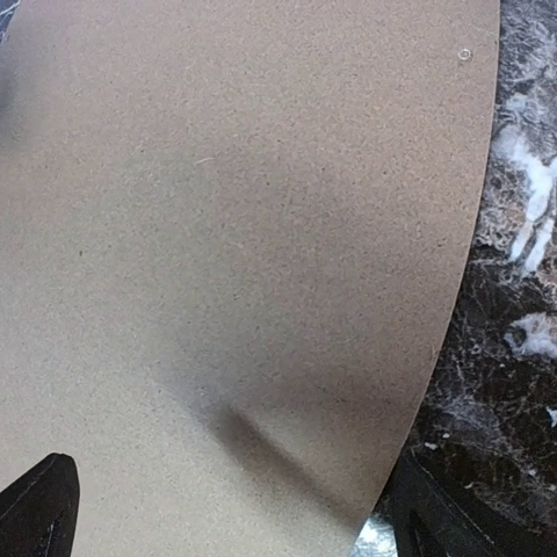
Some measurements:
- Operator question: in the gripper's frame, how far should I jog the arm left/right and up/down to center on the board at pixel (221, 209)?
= 0.4 cm to the left, then 5.3 cm up
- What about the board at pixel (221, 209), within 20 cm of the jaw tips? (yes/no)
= yes
